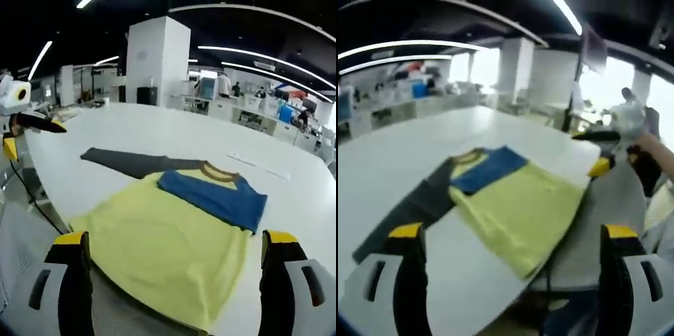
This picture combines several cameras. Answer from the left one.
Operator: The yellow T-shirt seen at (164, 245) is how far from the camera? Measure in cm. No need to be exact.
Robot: Looking through the camera, the yellow T-shirt seen at (164, 245) is about 25 cm away.
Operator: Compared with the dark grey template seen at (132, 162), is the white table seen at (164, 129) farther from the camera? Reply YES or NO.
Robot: YES
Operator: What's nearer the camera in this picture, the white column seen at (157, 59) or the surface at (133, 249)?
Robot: When the white column seen at (157, 59) and the surface at (133, 249) are compared by distance to the camera, the closer is the surface at (133, 249).
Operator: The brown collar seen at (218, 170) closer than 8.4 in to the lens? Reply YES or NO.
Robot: NO
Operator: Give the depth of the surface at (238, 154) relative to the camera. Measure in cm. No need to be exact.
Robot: The distance between the lens and the surface at (238, 154) is 60 cm.
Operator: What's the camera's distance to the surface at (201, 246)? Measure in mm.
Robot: The surface at (201, 246) lies at roughly 252 mm from the camera.
